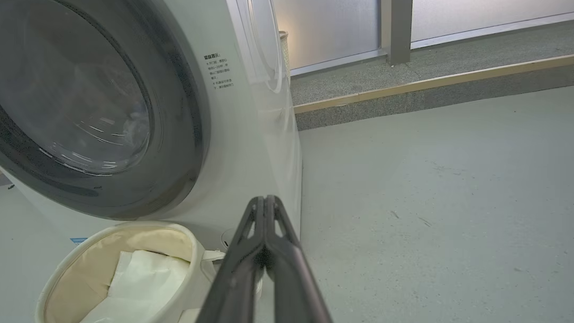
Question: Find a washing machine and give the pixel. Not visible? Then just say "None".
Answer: (251, 137)

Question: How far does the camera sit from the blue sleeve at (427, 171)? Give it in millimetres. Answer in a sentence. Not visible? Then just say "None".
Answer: None

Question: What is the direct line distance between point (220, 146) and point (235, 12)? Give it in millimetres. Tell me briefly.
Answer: Just about 200 mm.

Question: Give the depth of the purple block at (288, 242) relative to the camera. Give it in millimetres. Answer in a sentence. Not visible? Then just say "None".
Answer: None

